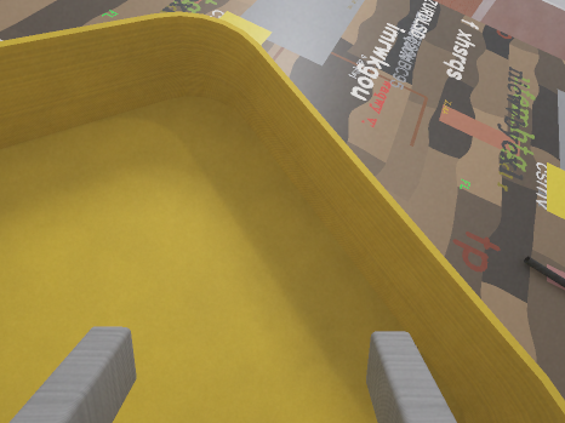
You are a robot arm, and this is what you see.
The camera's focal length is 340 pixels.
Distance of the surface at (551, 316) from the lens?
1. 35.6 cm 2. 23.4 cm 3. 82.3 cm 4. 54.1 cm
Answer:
2.
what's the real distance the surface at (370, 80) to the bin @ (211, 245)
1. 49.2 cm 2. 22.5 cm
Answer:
2.
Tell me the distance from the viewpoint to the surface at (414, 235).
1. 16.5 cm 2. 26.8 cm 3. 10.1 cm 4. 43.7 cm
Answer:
1.
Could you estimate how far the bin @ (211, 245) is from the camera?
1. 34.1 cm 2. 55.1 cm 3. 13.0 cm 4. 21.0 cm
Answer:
4.
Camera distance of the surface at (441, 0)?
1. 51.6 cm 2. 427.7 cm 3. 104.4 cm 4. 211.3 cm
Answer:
4.
